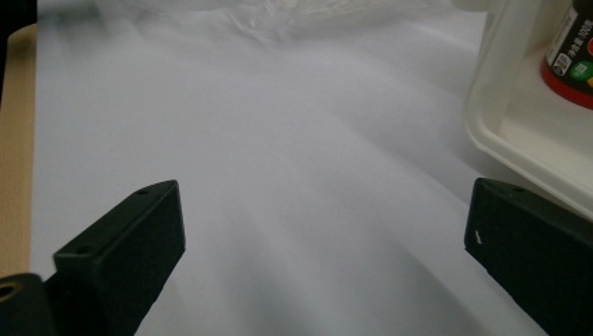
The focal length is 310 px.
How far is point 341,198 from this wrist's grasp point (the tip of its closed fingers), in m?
0.028

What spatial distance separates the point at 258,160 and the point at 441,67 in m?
0.128

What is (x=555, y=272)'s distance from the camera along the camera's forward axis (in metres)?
0.064

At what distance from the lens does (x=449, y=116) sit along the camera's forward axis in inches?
6.27

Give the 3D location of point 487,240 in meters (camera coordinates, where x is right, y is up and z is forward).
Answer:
(0.053, -0.020, 0.083)

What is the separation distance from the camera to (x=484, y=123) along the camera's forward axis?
119 mm

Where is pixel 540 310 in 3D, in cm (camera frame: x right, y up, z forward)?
(5.5, -3.2, 6.9)

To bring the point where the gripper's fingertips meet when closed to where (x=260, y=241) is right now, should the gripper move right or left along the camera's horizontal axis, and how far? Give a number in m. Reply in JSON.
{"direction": "left", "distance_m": 0.024}

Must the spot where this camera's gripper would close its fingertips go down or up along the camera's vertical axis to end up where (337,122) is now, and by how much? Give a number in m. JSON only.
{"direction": "up", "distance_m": 0.032}

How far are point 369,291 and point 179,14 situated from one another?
0.305 m

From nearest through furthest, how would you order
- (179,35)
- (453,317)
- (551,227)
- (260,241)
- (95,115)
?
1. (551,227)
2. (453,317)
3. (260,241)
4. (95,115)
5. (179,35)

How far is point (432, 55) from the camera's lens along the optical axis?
0.198 meters

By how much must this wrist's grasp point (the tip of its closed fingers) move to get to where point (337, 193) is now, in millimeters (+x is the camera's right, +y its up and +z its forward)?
(10, -5, 27)

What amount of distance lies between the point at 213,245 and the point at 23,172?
0.143 m

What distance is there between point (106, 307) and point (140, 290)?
1.0cm

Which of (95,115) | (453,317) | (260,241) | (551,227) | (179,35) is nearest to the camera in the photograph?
(551,227)

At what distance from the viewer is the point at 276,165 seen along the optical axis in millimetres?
155

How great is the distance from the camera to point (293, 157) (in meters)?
0.157

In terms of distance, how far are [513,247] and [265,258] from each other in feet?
0.278

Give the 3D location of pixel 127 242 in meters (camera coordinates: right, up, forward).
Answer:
(-0.035, -0.016, 0.063)

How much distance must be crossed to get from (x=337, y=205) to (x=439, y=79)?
0.107 meters

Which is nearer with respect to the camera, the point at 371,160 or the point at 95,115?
the point at 371,160

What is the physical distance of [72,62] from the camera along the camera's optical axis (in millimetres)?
269

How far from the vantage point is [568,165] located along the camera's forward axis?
0.132 metres

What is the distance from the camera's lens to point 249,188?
149 mm

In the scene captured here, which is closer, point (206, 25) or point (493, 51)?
point (493, 51)
